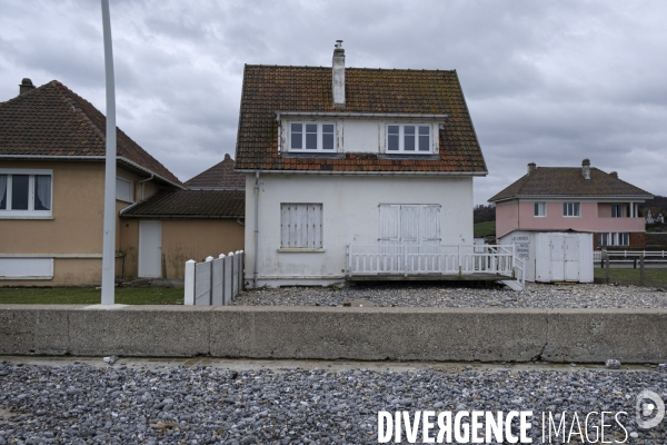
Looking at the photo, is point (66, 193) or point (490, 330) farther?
point (66, 193)

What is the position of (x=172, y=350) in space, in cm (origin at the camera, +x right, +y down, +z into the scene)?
(-219, 175, 666)

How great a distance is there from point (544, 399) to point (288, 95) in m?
14.5

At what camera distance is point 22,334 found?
670 cm

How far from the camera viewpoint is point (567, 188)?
39719 mm

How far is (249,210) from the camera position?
1573 cm

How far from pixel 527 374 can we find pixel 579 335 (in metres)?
1.10

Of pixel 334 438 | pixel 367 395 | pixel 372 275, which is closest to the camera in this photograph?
pixel 334 438

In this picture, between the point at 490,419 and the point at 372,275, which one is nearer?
the point at 490,419

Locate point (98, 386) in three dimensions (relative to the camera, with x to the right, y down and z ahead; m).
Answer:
(-2.63, 1.84, 5.48)

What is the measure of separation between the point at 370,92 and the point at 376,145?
2.32 metres

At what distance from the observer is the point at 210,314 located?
6684 mm

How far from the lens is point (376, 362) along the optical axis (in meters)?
6.59

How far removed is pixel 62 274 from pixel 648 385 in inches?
614

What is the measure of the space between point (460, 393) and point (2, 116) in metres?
17.5

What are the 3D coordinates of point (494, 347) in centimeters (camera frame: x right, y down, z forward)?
(216, 168, 657)

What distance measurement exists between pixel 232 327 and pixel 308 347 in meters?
1.06

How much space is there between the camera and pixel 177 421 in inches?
179

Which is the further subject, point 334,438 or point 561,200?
point 561,200

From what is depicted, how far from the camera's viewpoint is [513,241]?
61.3 ft

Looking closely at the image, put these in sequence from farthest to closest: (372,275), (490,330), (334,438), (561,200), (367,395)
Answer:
(561,200)
(372,275)
(490,330)
(367,395)
(334,438)

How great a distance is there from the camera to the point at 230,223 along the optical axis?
17438 mm

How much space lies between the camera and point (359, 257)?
51.8ft
